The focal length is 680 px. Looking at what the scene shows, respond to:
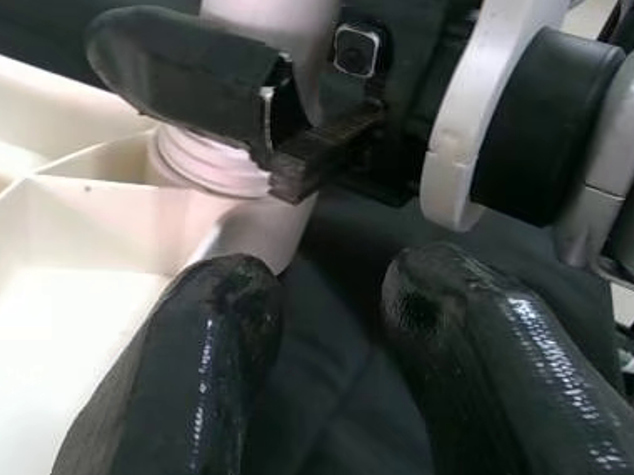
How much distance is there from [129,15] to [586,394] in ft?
0.459

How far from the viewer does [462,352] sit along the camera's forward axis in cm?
7.3

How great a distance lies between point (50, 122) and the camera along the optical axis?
193mm

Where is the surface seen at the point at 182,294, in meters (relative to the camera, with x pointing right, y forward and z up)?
(-0.016, 0.080, -0.007)

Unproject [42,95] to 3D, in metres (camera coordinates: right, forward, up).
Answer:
(-0.081, 0.191, 0.042)

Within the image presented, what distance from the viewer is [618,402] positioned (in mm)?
65

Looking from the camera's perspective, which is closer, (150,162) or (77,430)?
(77,430)

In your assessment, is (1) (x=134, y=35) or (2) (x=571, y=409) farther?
(1) (x=134, y=35)

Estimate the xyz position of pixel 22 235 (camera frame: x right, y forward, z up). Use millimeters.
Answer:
(-74, 163, 0)

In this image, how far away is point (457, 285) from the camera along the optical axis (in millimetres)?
80

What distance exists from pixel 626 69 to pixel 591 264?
0.045 metres

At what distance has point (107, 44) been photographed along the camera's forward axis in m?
0.160

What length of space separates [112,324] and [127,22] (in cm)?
7.4

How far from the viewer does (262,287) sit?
0.090 metres

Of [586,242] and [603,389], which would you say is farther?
[586,242]

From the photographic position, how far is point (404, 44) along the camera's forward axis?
0.530 ft

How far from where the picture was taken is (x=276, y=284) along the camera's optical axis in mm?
96

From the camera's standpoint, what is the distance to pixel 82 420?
0.216 feet

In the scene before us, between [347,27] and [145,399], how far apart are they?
125 millimetres

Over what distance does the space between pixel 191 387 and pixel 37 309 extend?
11.2 cm

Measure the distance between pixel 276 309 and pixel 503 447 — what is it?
0.038 metres
